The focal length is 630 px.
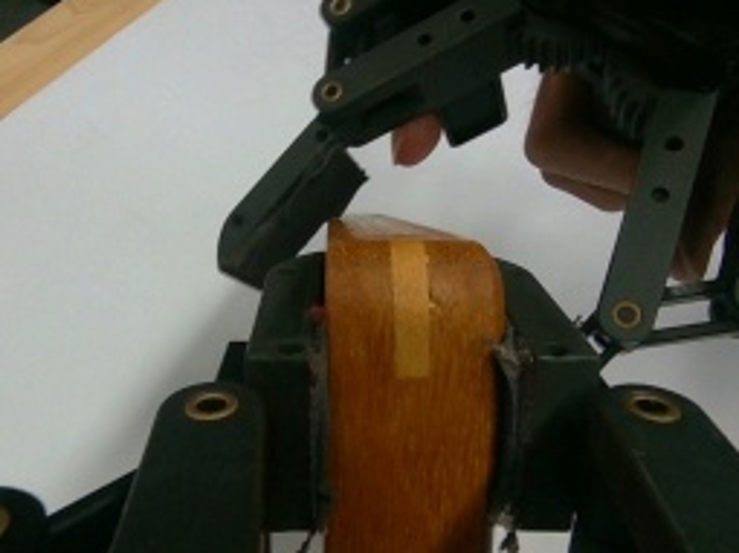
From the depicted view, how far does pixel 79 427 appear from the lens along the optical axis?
0.261 meters

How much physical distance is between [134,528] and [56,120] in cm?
38.0

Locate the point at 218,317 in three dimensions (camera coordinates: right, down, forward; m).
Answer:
(-0.073, 0.020, 0.298)

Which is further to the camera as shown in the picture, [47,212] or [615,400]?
[47,212]

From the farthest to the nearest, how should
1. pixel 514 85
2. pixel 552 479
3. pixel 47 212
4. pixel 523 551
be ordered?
pixel 514 85 > pixel 47 212 > pixel 523 551 > pixel 552 479

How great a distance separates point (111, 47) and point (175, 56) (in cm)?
4.6

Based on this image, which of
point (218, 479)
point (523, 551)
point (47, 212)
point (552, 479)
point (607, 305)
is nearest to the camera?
point (218, 479)

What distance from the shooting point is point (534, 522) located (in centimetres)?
8.4

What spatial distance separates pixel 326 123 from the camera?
145mm

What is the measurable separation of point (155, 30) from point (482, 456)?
435 millimetres

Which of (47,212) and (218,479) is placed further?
(47,212)

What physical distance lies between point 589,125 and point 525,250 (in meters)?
0.174

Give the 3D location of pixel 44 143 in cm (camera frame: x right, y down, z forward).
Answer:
(-19.2, -7.9, 36.0)

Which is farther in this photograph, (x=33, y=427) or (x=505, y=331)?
(x=33, y=427)

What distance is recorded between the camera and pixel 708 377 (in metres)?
0.301

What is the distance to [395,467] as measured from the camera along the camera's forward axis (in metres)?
0.081

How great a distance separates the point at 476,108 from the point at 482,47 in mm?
18

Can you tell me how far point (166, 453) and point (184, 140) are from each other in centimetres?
33.1

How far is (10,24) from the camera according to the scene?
138.8cm

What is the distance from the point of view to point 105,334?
288mm

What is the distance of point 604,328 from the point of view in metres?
0.118

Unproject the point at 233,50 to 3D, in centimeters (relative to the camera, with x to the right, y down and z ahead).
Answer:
(-9.3, -15.4, 42.4)

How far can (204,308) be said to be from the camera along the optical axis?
30.1cm
